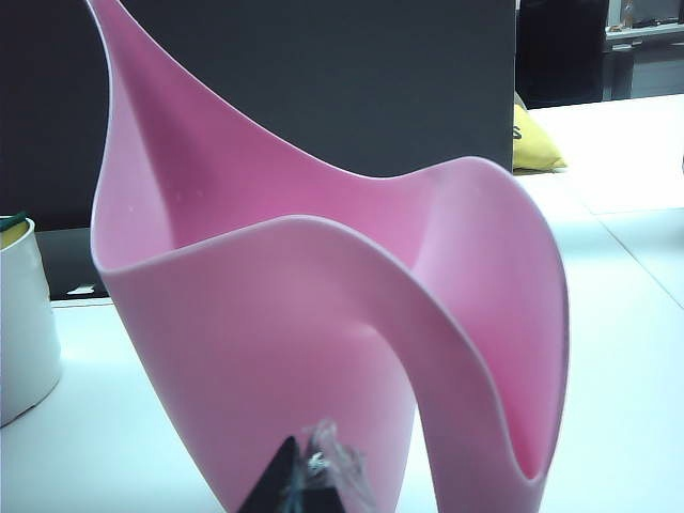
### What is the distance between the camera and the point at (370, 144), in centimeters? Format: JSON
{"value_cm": 59.4}

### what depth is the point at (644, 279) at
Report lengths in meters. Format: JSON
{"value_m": 0.466}

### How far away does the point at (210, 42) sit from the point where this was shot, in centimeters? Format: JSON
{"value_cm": 55.2}

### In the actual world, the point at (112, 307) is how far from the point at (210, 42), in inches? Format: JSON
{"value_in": 12.5}

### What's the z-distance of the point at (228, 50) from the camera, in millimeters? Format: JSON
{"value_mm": 555}

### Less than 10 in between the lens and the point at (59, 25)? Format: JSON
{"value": false}

